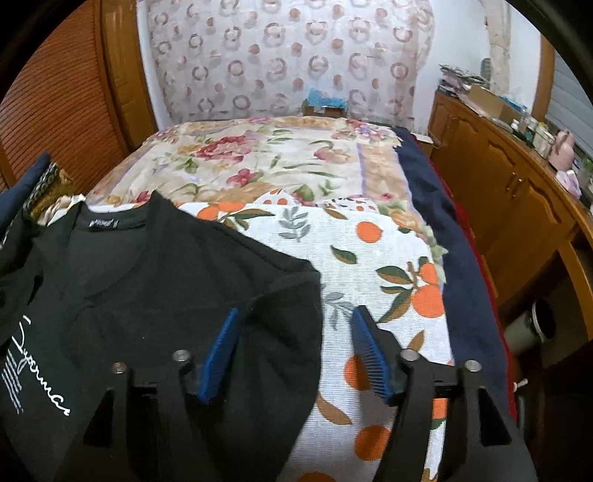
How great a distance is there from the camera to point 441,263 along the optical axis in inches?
18.15

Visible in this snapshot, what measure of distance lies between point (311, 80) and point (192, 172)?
126.3 centimetres

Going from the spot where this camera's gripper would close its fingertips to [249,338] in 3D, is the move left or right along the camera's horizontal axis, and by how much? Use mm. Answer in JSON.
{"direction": "left", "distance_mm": 24}

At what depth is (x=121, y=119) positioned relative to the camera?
2.638ft

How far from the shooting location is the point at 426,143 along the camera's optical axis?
141.9 cm

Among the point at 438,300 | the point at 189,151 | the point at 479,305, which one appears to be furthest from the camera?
the point at 189,151

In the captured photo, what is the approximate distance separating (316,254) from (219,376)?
0.333 feet

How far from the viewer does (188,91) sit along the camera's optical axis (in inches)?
55.87

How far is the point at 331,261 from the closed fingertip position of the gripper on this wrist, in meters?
0.04

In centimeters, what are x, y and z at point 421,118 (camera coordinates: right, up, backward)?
(99.9, 106.3, -139.8)

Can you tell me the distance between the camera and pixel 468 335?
1.110ft

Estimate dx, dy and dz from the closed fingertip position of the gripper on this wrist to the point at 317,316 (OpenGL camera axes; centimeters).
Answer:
(1.0, 0.4, 1.4)

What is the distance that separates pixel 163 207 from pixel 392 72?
1791 millimetres

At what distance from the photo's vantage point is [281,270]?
136 mm

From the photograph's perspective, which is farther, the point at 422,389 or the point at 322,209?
the point at 322,209

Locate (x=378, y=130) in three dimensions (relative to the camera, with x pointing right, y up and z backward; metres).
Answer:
(0.395, 0.584, -0.941)

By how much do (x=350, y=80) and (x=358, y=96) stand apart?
14.6cm

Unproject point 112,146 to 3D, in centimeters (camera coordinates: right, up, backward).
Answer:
(-95.2, 55.5, -81.6)

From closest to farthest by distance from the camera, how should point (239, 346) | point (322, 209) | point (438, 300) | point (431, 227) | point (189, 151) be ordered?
1. point (239, 346)
2. point (438, 300)
3. point (322, 209)
4. point (431, 227)
5. point (189, 151)

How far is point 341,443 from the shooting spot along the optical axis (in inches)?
3.16

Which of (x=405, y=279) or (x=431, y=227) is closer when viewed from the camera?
(x=405, y=279)

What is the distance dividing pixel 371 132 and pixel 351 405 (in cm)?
109.1

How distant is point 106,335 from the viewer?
0.348 ft

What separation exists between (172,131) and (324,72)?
44.27 inches

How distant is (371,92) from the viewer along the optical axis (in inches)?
52.03

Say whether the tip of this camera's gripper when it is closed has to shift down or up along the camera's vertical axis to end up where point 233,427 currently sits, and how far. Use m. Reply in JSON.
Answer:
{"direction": "down", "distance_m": 0.042}

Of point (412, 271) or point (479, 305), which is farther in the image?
point (479, 305)
